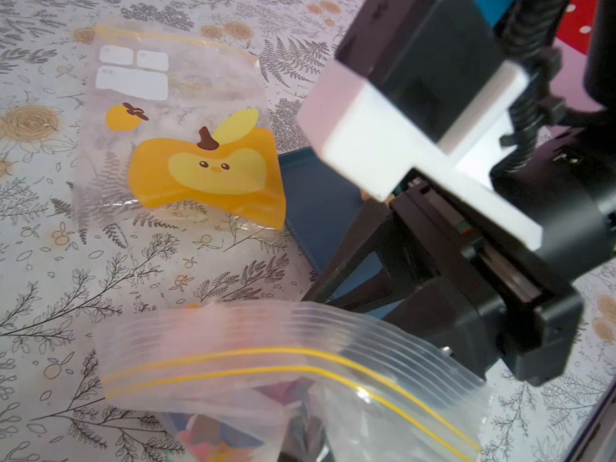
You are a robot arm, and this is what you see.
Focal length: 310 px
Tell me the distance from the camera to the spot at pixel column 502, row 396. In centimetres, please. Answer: 26.3 centimeters.
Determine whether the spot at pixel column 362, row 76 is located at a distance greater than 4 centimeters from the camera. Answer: Yes.
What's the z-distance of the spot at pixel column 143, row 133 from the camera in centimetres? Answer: 31.0 centimeters.
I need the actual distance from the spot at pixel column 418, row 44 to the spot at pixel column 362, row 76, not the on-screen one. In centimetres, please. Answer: 1.4 centimeters.
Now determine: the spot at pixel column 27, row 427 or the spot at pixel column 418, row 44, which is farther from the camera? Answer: The spot at pixel column 27, row 427.
